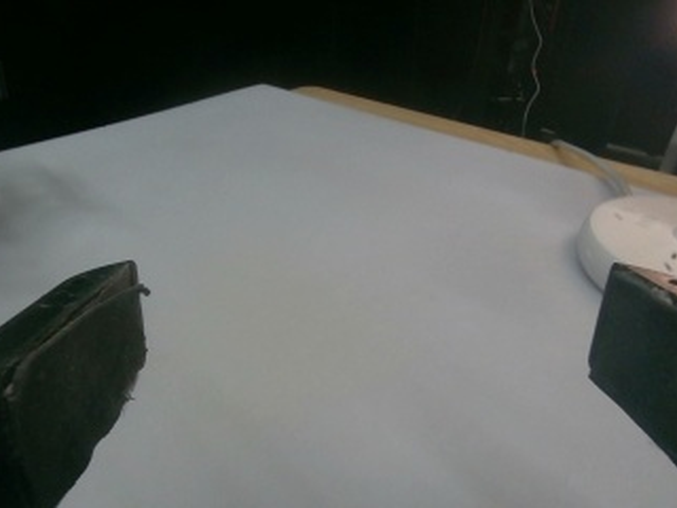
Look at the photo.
the spot at x=515, y=155 range from camera (cm) ... 46
the spot at x=210, y=106 to the spot at x=405, y=470 depth separation (cm) ... 42
distance camera to the spot at x=240, y=451 (cm) ... 20
